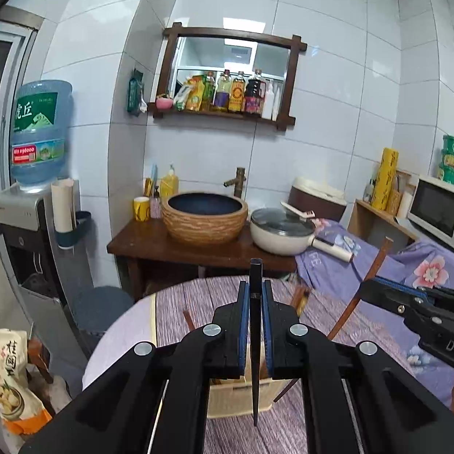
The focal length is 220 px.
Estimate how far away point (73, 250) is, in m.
0.650
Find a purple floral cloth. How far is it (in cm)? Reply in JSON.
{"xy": [428, 268], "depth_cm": 68.4}
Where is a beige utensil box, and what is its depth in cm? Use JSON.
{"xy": [235, 400], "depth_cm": 27.1}
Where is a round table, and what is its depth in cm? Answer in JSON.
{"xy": [202, 297], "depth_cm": 60.9}
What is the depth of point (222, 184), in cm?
120.5
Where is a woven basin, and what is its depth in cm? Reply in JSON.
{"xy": [204, 217], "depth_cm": 81.2}
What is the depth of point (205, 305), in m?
0.588
